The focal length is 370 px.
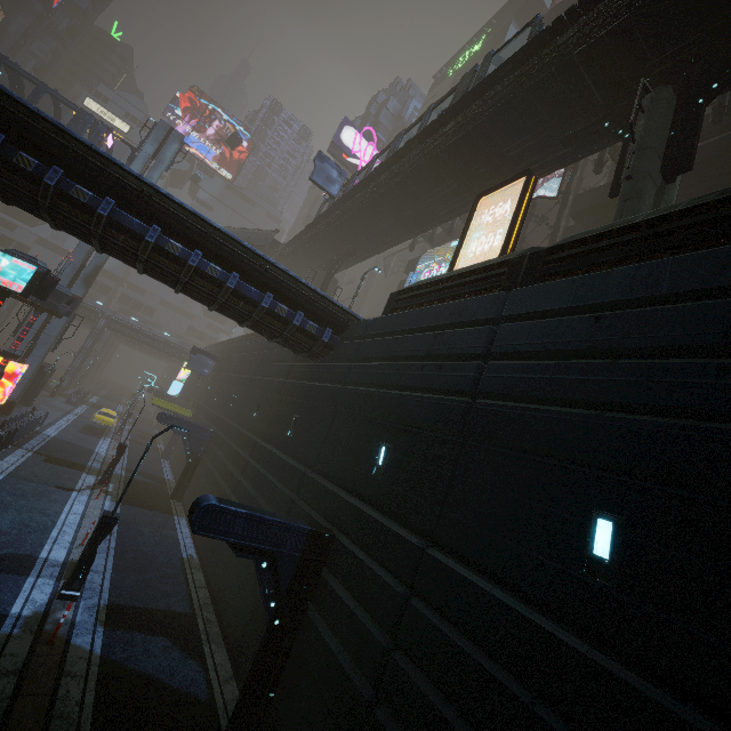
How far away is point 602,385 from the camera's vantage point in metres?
5.94

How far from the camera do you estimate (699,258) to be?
5641 millimetres

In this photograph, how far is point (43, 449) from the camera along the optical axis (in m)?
23.2

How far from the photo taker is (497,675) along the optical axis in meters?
5.29

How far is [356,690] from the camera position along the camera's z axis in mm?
7016

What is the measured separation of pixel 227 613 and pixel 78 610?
4412 millimetres

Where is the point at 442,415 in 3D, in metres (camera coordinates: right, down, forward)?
(1.79, 1.16, 8.51)

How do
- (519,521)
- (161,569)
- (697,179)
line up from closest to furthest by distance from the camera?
(519,521), (161,569), (697,179)

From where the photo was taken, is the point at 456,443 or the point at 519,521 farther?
the point at 456,443

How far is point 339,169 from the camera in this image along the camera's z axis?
28.8 metres

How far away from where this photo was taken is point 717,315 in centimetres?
512

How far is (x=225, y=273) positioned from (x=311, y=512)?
845 centimetres

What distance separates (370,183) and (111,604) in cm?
2532

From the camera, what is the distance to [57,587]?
1121cm

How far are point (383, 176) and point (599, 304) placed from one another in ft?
66.2

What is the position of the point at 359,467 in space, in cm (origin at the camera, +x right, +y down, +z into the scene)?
(-18, 294, 1052)

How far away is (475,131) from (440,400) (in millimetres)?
15391

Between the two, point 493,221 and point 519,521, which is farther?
point 493,221

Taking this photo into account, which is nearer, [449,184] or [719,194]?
[719,194]

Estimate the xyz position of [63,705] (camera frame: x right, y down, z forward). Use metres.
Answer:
(-6.38, 7.18, 7.72)

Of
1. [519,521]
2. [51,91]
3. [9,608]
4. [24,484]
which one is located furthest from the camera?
[51,91]

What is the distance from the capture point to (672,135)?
11289 millimetres

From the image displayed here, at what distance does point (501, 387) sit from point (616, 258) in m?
3.42
